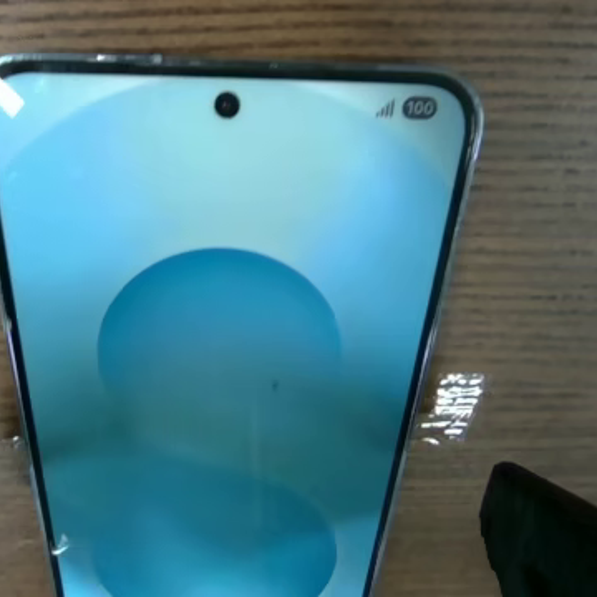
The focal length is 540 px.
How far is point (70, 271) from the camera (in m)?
0.08
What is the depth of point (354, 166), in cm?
7.6
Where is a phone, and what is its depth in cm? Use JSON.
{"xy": [226, 196], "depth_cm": 7.8}
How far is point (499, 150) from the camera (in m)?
0.09
